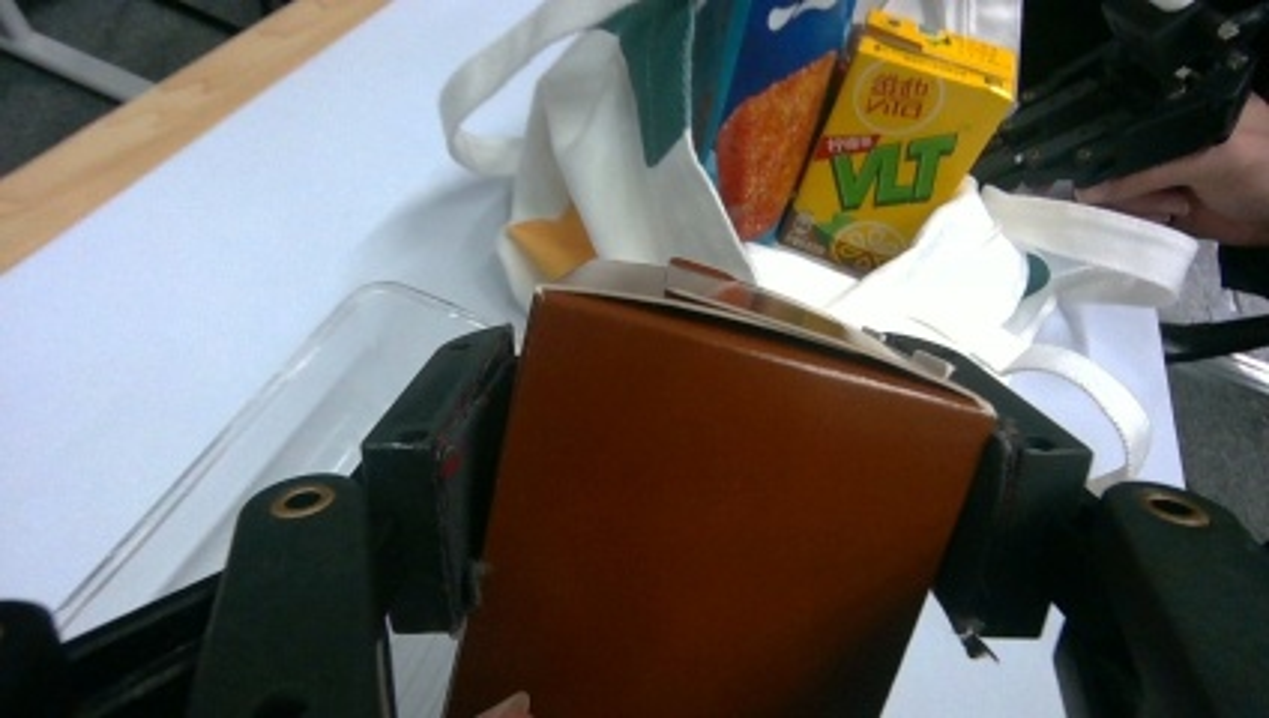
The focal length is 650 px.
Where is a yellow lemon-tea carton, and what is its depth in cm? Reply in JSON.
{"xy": [923, 103], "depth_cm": 26.1}
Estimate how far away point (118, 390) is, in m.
0.25
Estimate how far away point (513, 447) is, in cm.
7.7
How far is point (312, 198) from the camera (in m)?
0.32
